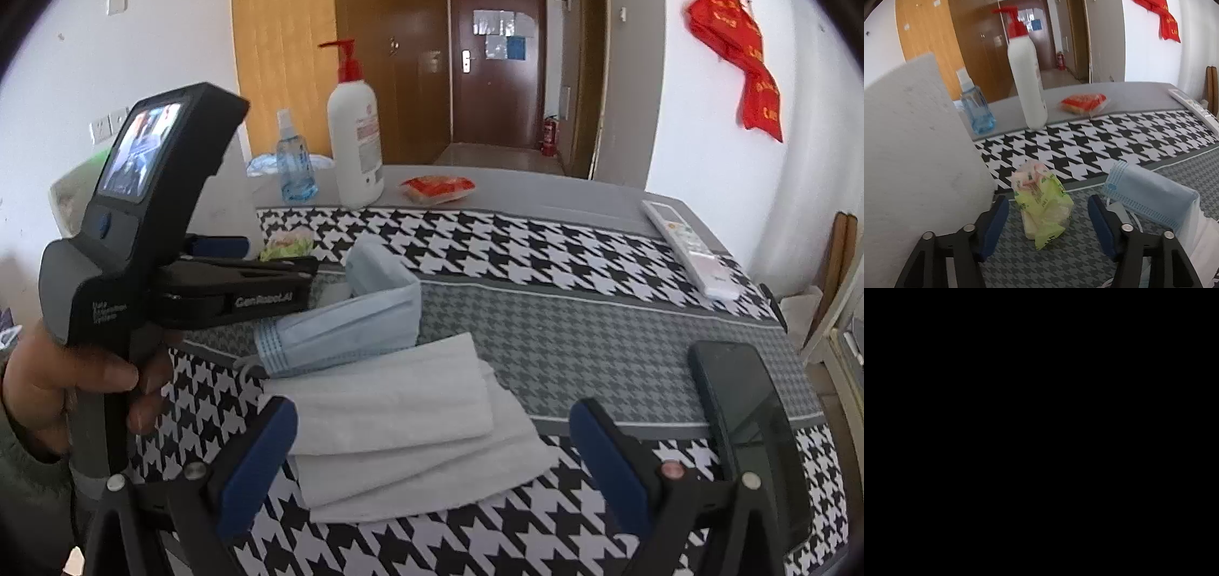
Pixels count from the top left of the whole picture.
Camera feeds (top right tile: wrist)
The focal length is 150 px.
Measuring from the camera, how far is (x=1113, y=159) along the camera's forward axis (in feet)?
0.576

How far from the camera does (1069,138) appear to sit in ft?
0.718

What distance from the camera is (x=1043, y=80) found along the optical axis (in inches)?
110.40

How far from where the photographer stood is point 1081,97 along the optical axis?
265 mm

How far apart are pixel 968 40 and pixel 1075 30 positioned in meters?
1.726

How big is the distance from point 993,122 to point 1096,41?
5.462ft

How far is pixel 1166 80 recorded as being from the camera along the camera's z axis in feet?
3.359

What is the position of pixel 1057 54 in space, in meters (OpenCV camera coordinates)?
(0.346, -2.037, 3.034)

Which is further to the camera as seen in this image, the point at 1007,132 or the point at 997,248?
the point at 1007,132

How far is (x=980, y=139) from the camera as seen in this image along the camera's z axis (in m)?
0.261

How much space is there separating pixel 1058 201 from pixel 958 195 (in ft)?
0.270

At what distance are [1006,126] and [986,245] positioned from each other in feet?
0.754

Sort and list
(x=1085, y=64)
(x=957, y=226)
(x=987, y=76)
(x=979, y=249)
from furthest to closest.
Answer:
(x=1085, y=64), (x=987, y=76), (x=957, y=226), (x=979, y=249)

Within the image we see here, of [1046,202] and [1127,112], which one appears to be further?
[1127,112]

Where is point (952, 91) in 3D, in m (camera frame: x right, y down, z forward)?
(-0.790, -0.486, 1.136)

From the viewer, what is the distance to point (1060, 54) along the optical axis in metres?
3.008

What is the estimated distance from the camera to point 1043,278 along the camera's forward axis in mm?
91

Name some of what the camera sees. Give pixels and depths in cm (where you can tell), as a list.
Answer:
- large white foam block (905, 159)
- green tissue packet (1044, 203): 12.1 cm
- houndstooth table cloth (1096, 144): 20.1 cm
